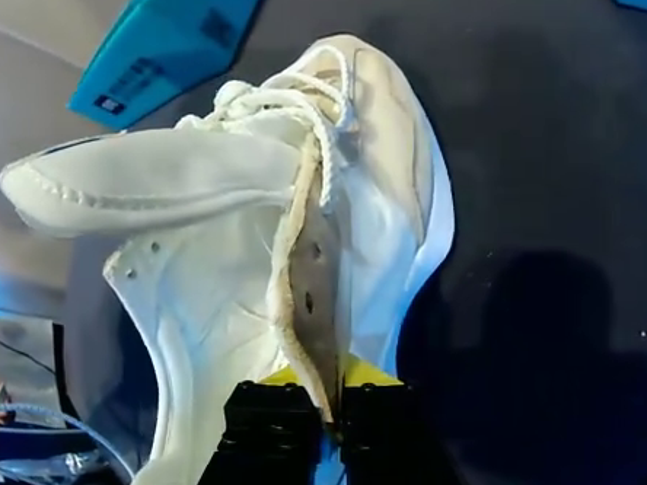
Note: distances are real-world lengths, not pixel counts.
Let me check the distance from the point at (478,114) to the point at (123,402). Straight line: 50.7 centimetres.
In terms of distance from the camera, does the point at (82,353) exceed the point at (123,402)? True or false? True
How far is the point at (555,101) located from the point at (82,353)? Roughly 76.4 centimetres in a straight line.
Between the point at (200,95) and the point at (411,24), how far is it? About 26.7 centimetres, straight-line.
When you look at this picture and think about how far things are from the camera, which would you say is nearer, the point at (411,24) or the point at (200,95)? That's the point at (411,24).
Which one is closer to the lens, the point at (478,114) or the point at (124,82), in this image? The point at (478,114) is closest.
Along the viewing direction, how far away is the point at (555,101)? Roughly 13.0 centimetres.
